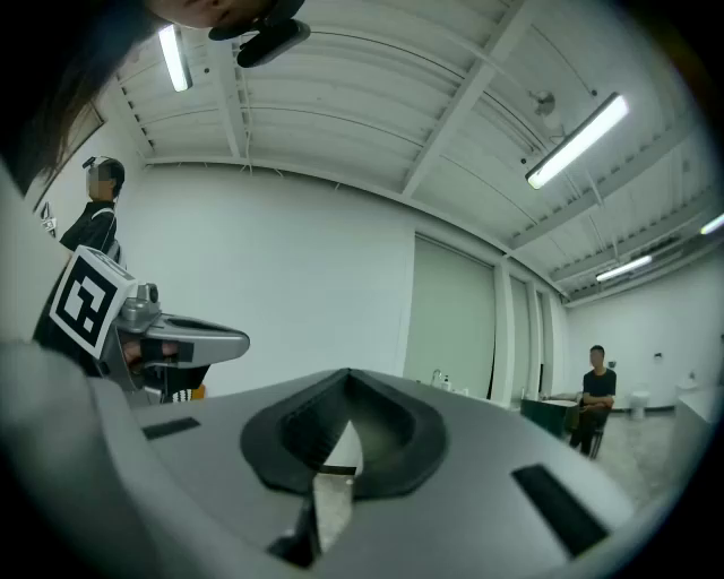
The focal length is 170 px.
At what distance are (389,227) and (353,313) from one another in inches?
38.49

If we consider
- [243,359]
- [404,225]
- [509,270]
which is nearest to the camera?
[243,359]

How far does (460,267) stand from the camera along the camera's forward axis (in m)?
2.029

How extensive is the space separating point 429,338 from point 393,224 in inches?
49.67

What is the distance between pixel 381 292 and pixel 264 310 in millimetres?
979

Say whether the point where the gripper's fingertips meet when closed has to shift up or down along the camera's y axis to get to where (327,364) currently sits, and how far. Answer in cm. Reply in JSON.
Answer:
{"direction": "down", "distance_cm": 51.9}

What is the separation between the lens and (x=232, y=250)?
50.53 inches

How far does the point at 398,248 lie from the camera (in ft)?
5.429

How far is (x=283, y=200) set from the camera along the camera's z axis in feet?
4.991

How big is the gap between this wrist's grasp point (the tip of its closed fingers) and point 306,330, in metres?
1.232

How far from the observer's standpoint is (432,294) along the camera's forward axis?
1799mm

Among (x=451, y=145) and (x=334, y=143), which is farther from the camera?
(x=334, y=143)

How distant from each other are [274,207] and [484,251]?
2638 millimetres

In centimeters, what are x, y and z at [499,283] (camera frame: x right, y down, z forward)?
(210.7, -8.4, 204.4)

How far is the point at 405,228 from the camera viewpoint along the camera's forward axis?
174.9 cm

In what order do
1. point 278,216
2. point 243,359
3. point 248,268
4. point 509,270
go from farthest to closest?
1. point 509,270
2. point 278,216
3. point 248,268
4. point 243,359

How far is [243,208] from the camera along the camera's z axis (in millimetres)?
1407

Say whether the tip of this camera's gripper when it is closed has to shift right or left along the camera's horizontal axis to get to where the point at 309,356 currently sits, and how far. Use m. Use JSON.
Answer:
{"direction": "left", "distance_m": 0.330}

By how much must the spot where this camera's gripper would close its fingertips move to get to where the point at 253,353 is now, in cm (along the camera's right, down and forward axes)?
(-73.8, 42.5, 101.2)

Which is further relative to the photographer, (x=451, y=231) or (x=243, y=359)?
(x=451, y=231)

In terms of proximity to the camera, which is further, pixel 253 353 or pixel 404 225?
pixel 404 225

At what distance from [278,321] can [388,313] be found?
2.936ft

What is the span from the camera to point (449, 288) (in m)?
1.885

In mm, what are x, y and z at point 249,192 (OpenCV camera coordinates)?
(-1084, -997, 1466)

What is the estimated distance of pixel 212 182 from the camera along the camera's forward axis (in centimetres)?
140.2

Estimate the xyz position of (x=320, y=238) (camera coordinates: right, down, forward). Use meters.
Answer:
(-0.305, -0.462, 1.493)

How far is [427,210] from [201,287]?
2.335 meters
